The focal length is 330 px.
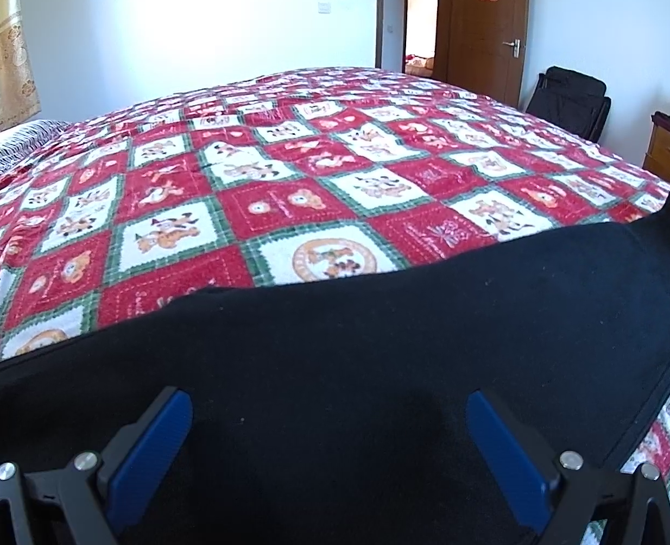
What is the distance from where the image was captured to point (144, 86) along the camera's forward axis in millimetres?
1669

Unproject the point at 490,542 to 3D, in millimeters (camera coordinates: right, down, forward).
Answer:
(55, 92, 77)

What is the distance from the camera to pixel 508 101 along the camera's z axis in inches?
86.13

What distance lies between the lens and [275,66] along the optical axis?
6.584 ft

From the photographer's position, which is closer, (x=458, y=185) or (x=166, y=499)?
(x=166, y=499)

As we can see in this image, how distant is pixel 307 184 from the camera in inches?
11.97

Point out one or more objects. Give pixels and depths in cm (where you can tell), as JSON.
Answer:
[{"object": "brown door", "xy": [488, 16]}, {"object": "black pants", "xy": [336, 386], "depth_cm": 12.1}, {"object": "black bag", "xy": [569, 102], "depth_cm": 166.4}, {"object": "wide bed", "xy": [282, 185], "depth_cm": 29.7}]

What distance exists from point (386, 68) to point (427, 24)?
98.9cm

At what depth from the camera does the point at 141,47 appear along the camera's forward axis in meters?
1.497

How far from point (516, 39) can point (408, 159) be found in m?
2.604

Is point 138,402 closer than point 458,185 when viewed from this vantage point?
Yes

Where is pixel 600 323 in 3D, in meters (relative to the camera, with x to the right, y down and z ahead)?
(0.161, 0.027, 0.152)

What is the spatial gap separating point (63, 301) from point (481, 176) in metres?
0.406

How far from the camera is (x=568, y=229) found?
8.77 inches

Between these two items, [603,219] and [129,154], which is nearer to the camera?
[603,219]

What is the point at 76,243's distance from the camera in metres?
0.226

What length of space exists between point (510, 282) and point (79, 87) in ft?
8.099

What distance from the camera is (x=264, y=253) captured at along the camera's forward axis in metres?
0.206
